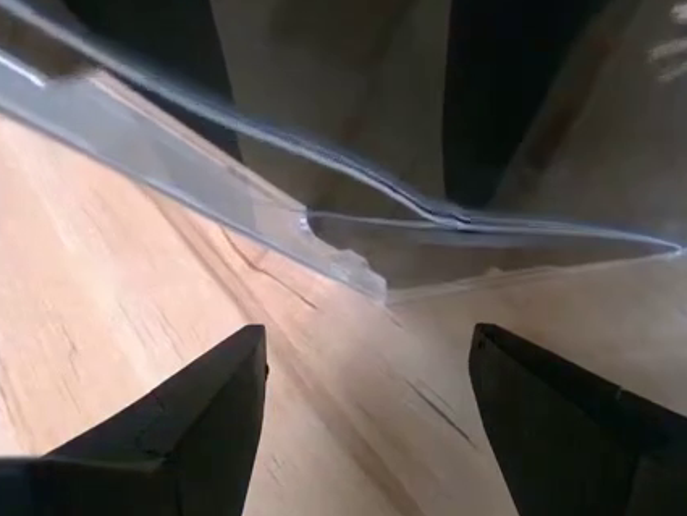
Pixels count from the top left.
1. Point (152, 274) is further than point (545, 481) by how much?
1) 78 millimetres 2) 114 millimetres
1
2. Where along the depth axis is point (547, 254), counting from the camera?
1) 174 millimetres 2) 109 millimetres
2
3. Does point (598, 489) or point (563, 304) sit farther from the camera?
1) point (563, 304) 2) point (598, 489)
1
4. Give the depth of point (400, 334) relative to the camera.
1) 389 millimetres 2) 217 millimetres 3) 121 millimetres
3
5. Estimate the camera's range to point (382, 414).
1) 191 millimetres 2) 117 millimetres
2
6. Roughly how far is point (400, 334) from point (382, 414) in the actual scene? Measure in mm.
18 millimetres
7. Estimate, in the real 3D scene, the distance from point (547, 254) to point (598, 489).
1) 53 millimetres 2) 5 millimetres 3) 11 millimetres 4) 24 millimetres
1
